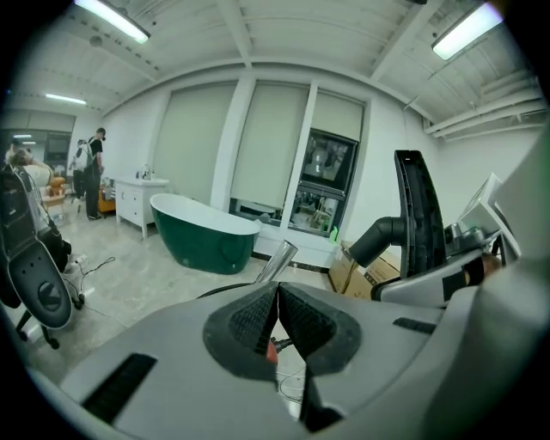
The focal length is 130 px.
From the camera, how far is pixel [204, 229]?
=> Depth: 1.0 m.
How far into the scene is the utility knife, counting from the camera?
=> I don't see the utility knife anywhere in the frame.
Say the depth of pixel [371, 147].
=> Roughly 1.3 m.
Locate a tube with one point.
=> [278, 262]
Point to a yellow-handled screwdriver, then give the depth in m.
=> I can't tell, because I don't see any yellow-handled screwdriver.
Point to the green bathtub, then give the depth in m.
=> [202, 237], 1.1 m
